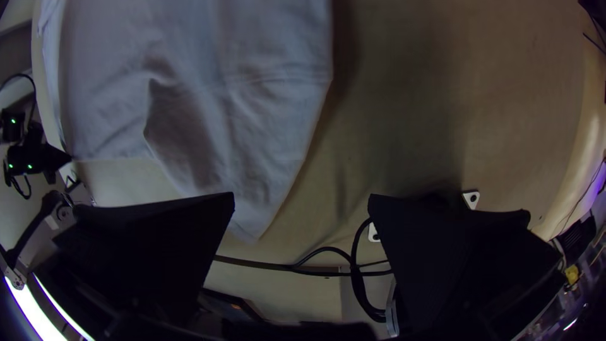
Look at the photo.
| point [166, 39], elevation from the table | 0.0 cm |
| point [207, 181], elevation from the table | 1.7 cm |
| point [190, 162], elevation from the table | 2.0 cm |
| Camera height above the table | 14.7 cm |
